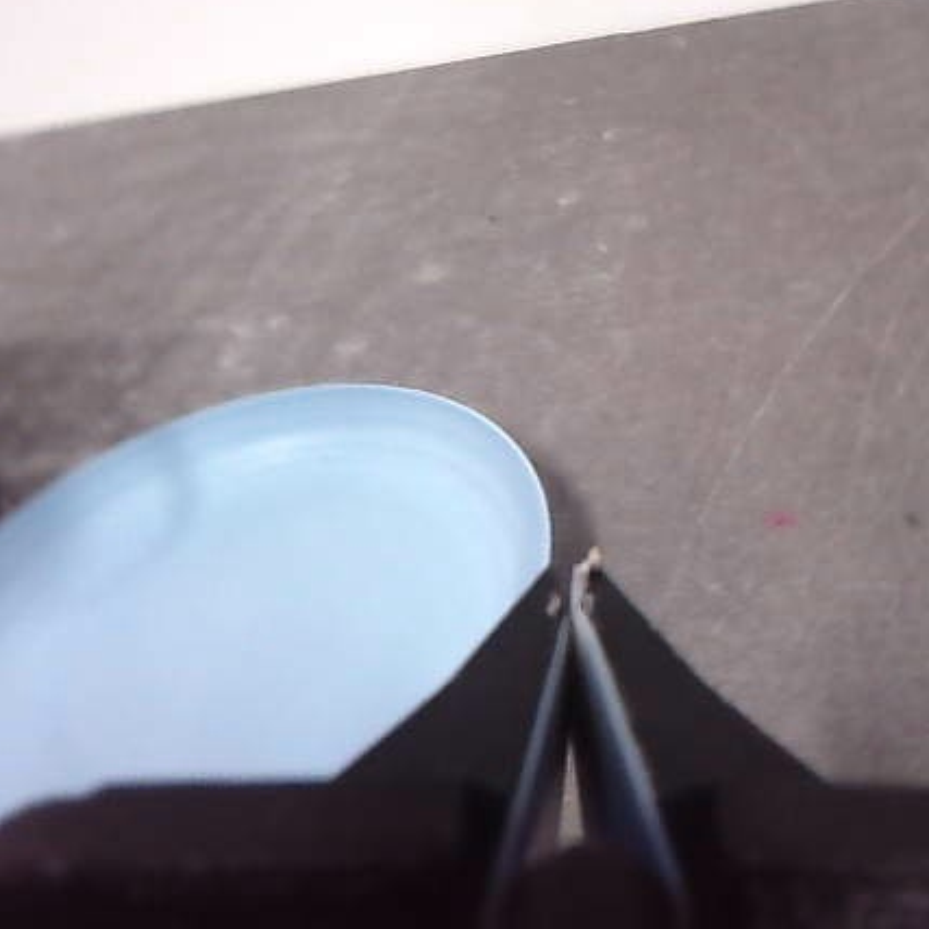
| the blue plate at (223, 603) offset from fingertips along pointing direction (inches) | 6.1 |
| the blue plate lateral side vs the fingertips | left |
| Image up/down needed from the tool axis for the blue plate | down |
